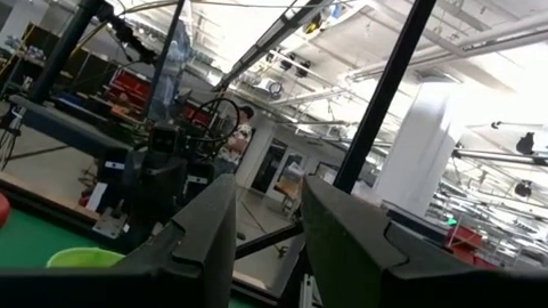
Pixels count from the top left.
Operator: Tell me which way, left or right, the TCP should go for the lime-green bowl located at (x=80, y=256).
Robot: left
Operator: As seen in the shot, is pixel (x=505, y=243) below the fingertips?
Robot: yes
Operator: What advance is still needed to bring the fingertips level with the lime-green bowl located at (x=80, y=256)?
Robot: 0.222 m
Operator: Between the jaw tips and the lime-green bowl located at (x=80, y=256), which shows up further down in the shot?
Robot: the lime-green bowl located at (x=80, y=256)
